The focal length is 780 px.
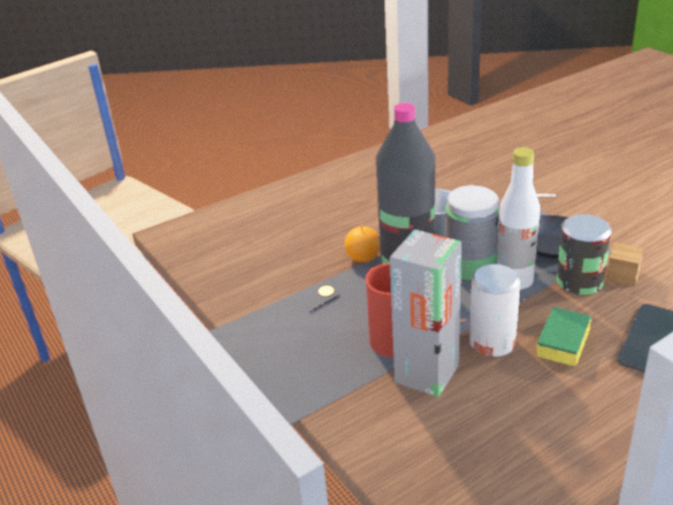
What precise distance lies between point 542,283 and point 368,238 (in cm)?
29.4

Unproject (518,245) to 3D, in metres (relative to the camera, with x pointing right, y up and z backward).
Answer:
(0.281, 0.011, -1.188)

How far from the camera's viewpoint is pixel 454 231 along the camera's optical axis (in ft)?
3.996

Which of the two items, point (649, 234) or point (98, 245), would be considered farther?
point (649, 234)

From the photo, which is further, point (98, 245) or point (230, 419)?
point (98, 245)

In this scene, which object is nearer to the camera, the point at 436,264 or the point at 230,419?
the point at 230,419

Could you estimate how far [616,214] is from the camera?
139.9 centimetres

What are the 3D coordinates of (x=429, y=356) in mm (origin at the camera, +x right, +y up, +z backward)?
(122, -136, -1019)

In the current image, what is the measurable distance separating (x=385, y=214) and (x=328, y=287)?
0.182m

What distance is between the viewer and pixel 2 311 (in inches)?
105.02

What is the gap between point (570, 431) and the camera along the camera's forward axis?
0.984 m

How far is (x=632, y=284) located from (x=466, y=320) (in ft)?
0.931

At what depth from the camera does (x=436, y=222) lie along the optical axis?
1.302 m

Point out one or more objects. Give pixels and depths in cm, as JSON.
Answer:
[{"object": "can", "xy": [583, 254], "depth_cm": 116.3}, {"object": "block", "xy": [625, 264], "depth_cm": 120.7}, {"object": "phone", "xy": [648, 334], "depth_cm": 111.3}, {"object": "box", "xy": [426, 311], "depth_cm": 98.0}]

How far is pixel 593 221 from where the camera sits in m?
1.184

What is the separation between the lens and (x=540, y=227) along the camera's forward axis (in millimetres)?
1356

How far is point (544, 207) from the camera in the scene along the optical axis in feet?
4.710

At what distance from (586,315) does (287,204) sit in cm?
62.8
